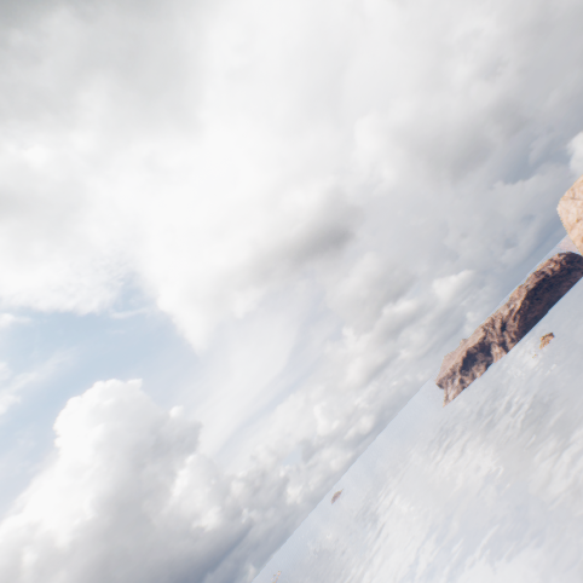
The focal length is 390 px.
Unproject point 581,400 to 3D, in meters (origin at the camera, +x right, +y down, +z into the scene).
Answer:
(57.35, 21.20, 76.44)

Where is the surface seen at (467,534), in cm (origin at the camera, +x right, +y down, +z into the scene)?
(3389, 4594, 7608)

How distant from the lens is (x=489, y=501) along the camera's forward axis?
7850 centimetres

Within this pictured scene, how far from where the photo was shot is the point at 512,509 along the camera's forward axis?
224 ft

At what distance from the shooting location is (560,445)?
70.2 meters

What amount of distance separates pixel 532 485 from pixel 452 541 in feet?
70.5

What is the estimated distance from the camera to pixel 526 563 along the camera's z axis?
178 ft

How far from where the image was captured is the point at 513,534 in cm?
6243

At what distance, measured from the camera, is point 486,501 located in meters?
79.5

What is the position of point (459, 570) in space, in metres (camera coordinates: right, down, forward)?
(28.95, 47.41, 68.63)

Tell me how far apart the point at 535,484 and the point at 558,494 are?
868 centimetres

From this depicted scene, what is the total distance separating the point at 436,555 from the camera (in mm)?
80904

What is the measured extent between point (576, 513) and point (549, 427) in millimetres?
30723

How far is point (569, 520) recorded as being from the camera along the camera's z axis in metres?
53.1

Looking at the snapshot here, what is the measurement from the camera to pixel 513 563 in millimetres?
56834
